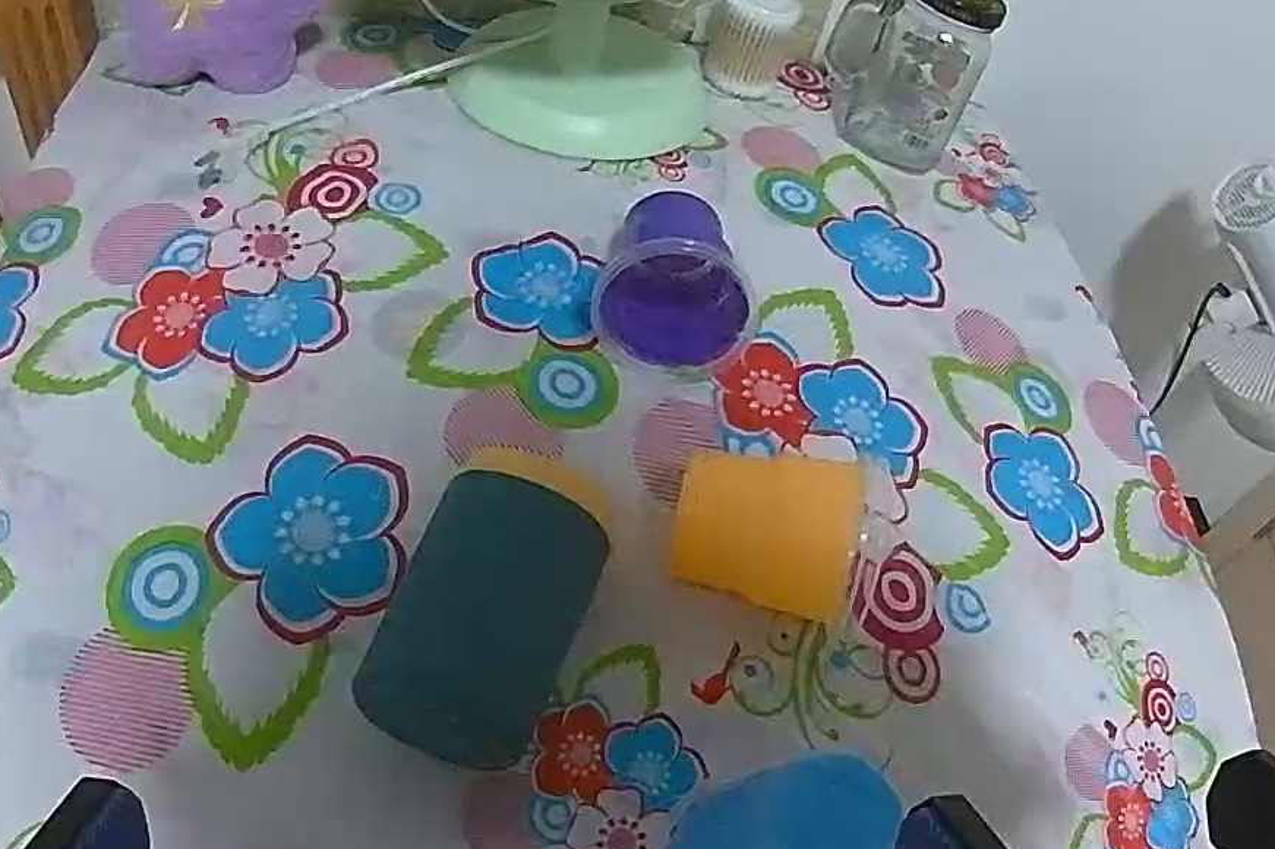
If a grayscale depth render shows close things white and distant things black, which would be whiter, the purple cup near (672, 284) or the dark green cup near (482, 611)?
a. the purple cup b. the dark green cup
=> b
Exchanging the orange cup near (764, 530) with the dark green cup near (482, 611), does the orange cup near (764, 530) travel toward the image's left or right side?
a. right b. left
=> b
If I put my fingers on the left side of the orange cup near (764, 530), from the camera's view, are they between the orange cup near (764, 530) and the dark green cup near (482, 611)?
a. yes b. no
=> a
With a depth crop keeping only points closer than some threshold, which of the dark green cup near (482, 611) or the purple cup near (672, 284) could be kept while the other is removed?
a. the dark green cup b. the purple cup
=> a
